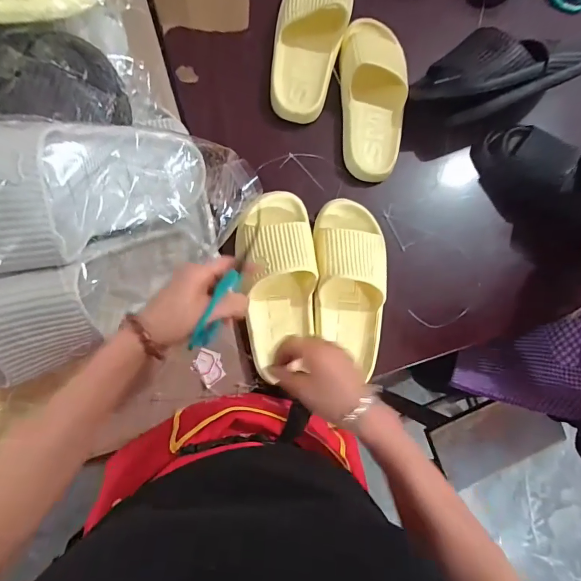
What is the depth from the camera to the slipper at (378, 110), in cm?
57.2
